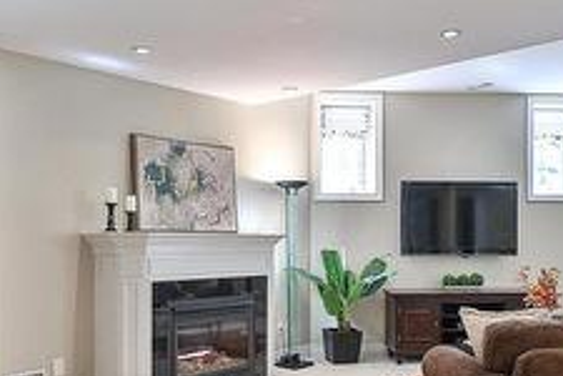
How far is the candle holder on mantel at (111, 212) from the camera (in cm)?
480.9
